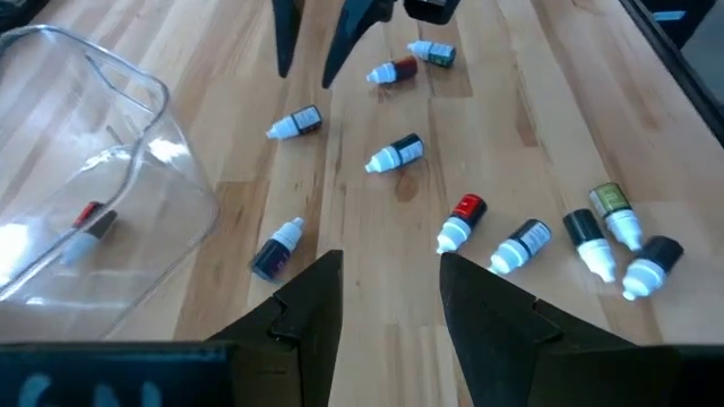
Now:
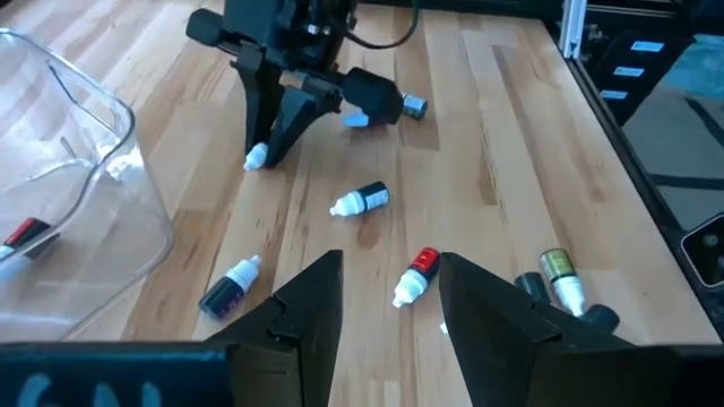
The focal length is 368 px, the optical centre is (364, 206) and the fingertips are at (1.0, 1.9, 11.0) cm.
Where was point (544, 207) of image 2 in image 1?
[591, 142]
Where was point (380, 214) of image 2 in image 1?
[416, 166]
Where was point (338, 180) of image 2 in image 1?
[371, 137]
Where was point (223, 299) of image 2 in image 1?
[270, 260]
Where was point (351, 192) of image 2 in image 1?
[385, 148]
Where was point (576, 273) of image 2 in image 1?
[631, 206]
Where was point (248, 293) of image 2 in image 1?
[294, 253]
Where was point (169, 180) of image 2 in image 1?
[208, 155]
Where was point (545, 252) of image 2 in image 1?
[595, 188]
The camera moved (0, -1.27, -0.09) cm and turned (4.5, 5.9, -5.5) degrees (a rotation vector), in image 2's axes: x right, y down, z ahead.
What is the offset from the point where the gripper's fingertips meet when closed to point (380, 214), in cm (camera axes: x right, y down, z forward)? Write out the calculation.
In image 1: (416, 166)
Lens distortion: small
With the camera's turn undone = (416, 166) rotated by (-4.5, -5.9, 5.5) degrees = (380, 199)
Shift in y = 199 − 214 = -15 px
Pixels from centre = 199 − 206 = -7 px
Depth = (focal length × move down − pixels from centre × move ahead) ÷ shift = (368 × (-1.27) − (-7) × (-0.09)) ÷ (-15) = (-467.36 − 0.63) ÷ (-15) = -467.99 ÷ (-15) = 31.2 cm
Right of the camera = (x − centre x) × depth ÷ focal length = (380 − 364) × 31.2 ÷ 368 = 1.4 cm
Down from the camera = (y − centre y) × depth ÷ focal length = (214 − 206) × 31.2 ÷ 368 = 0.7 cm
From the fingertips = (right, down, depth) − fingertips = (1.4, 0.7, 31.2) − (1.0, 1.9, 11.0) = (0.4, -1.2, 20.2) cm
Between the fingers? no
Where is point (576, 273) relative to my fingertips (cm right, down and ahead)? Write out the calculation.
In image 1: (631, 206)
Lens distortion: small
With the camera's turn undone = (631, 206) rotated by (-4.5, -5.9, 5.5) degrees = (576, 256)
Shift in y = 256 − 273 = -17 px
Pixels from centre = 256 − 206 = 50 px
Depth = (focal length × move down − pixels from centre × move ahead) ÷ shift = (368 × (-1.27) − 50 × (-0.09)) ÷ (-17) = (-467.36 − (-4.5)) ÷ (-17) = -462.86 ÷ (-17) = 27.2 cm
Right of the camera = (x − centre x) × depth ÷ focal length = (576 − 364) × 27.2 ÷ 368 = 15.7 cm
Down from the camera = (y − centre y) × depth ÷ focal length = (273 − 206) × 27.2 ÷ 368 = 5.0 cm
From the fingertips = (right, down, depth) − fingertips = (15.7, 5.0, 27.2) − (1.0, 1.9, 11.0) = (14.7, 3.1, 16.2) cm
Between the fingers? no
